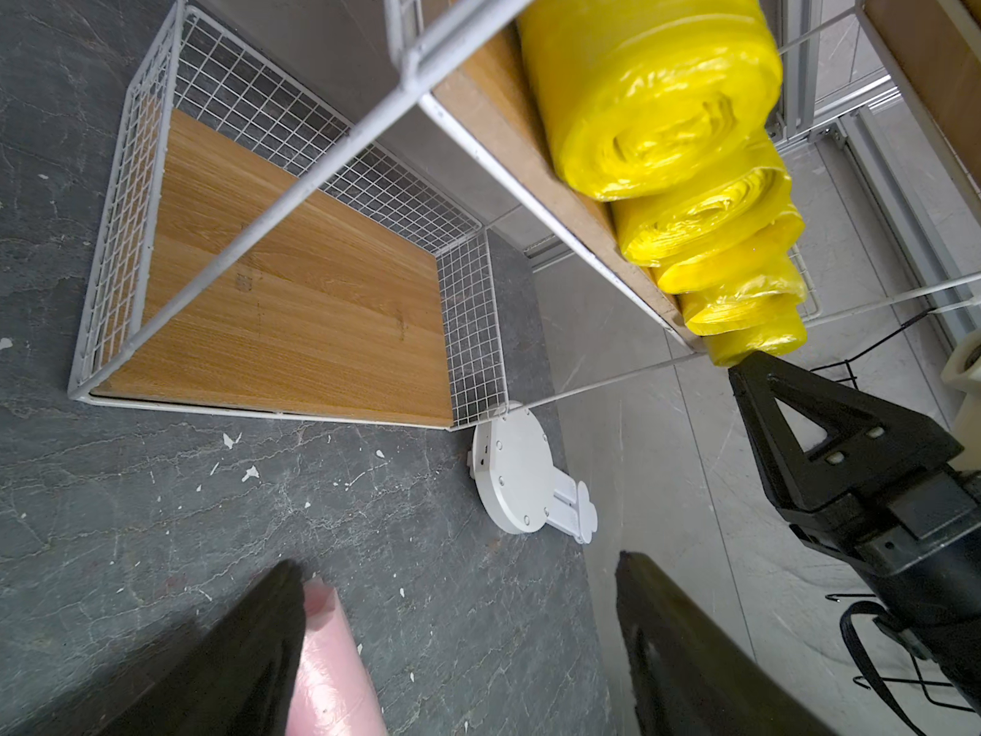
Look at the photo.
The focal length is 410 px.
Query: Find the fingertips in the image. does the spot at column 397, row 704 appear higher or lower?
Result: lower
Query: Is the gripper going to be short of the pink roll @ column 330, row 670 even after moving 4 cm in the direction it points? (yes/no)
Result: yes
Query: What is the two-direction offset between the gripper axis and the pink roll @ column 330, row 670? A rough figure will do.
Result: 7 cm left / 17 cm down
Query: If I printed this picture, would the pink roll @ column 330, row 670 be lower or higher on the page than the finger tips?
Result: lower
